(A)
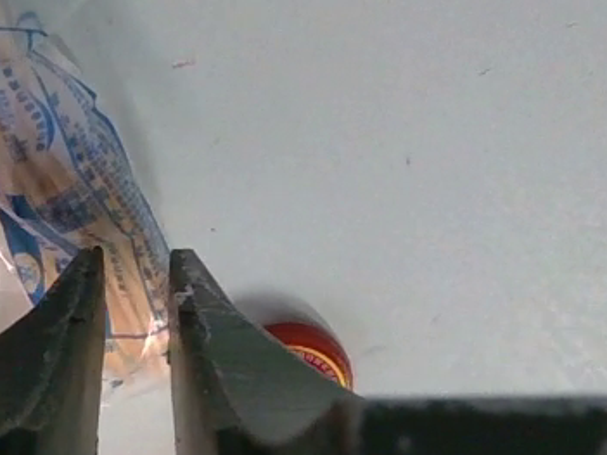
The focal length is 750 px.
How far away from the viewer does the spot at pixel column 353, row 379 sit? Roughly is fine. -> roughly 0.18 metres
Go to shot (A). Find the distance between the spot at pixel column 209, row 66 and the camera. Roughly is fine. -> roughly 0.15 metres
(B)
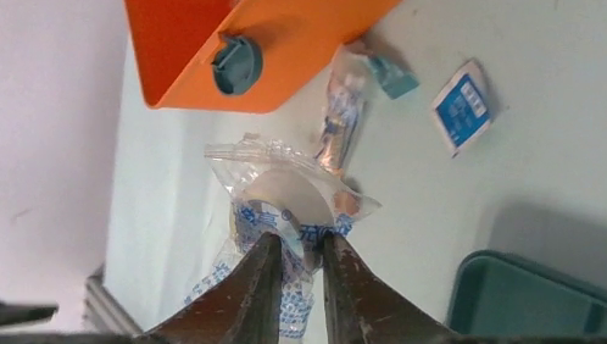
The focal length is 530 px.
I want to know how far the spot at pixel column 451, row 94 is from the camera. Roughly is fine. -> roughly 0.36 metres
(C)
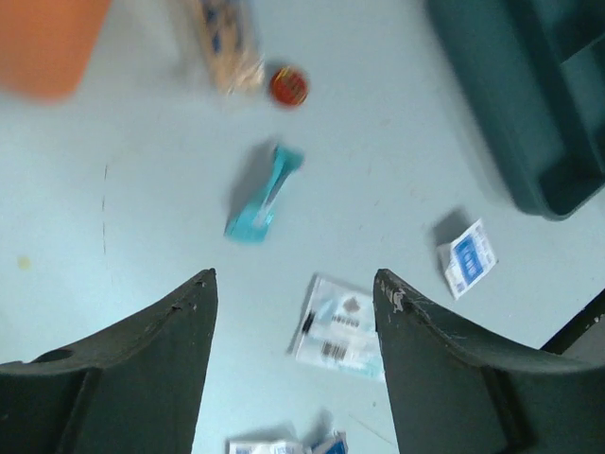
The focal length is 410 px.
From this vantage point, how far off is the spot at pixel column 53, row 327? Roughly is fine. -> roughly 0.24 metres
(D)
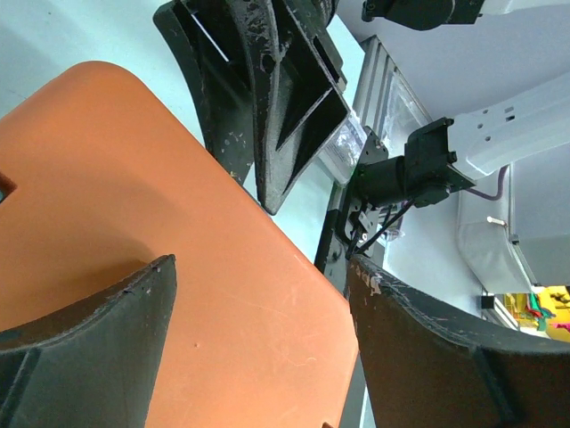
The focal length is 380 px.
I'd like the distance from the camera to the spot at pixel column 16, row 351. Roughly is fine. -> roughly 0.05 metres
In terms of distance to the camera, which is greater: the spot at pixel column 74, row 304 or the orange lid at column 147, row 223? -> the orange lid at column 147, row 223
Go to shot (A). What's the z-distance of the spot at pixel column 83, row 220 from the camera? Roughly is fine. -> roughly 0.14 metres
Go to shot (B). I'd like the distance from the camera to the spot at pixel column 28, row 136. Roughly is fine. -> roughly 0.78 metres
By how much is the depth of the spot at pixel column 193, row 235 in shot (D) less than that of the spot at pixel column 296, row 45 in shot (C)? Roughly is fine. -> 0.11 metres
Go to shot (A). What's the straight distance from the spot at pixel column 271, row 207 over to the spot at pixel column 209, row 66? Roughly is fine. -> roughly 0.03 metres
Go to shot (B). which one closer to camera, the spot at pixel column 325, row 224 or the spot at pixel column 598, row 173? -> the spot at pixel column 325, row 224
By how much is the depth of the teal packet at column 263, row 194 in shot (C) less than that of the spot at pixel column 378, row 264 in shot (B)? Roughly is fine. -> 0.16 metres
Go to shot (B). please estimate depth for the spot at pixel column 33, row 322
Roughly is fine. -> roughly 0.18 metres
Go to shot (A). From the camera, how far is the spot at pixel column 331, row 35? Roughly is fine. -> roughly 0.14 metres
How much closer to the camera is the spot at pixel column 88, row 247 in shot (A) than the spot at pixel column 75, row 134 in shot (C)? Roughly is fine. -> 0.09 metres
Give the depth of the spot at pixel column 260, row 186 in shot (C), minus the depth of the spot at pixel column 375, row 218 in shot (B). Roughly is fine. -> -0.15 metres
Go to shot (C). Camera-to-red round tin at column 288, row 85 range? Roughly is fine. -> roughly 0.27 metres
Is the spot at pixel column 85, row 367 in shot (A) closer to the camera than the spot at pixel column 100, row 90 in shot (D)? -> yes
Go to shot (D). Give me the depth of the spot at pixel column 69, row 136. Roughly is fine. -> roughly 0.13 metres
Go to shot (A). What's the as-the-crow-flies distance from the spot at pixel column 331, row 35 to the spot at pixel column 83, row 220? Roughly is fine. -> roughly 0.06 metres
